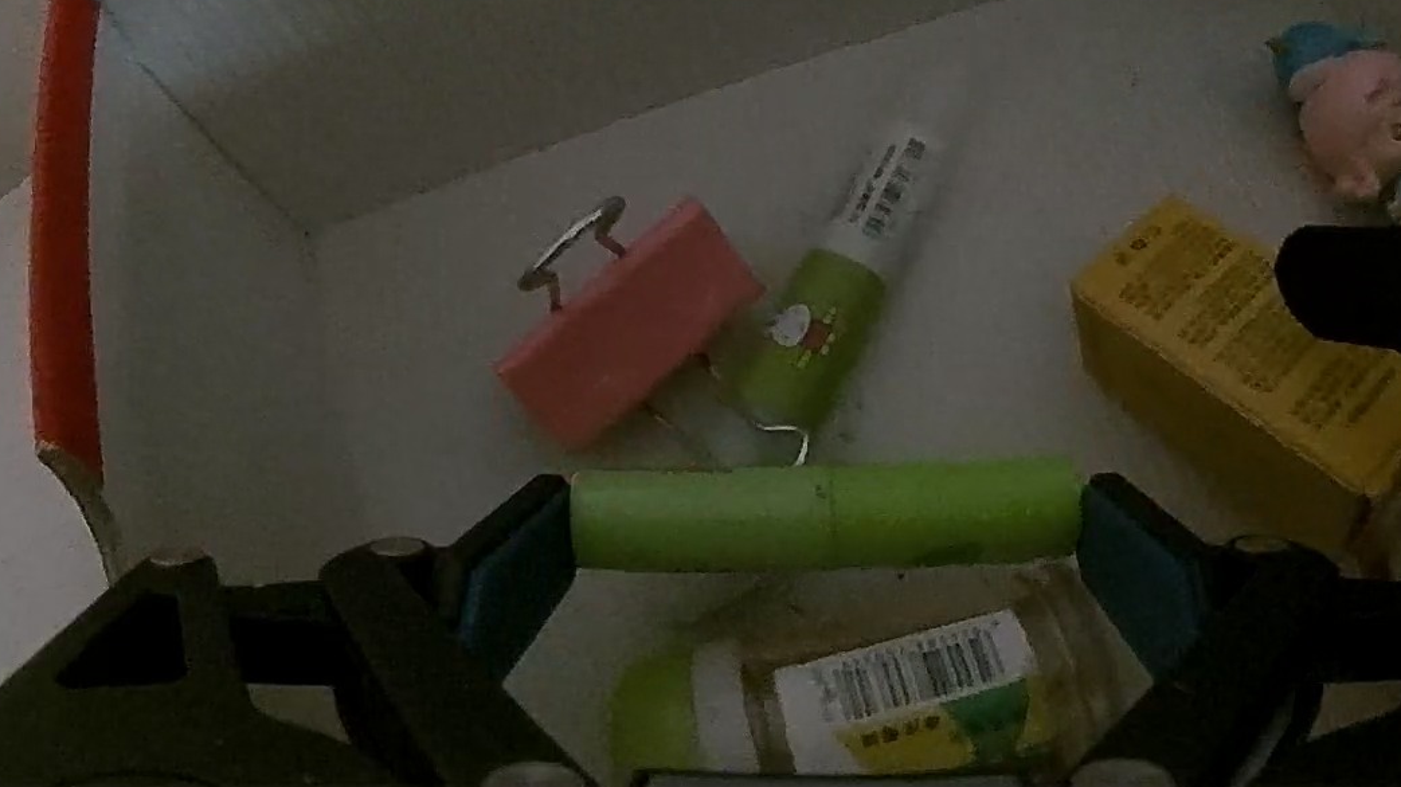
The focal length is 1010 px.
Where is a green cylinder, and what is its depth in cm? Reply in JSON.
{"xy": [932, 511], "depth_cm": 13.5}
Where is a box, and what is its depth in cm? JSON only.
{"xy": [1321, 433], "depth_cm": 14.5}
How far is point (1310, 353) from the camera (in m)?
0.155
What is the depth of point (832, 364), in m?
0.190
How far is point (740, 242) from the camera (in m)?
0.215
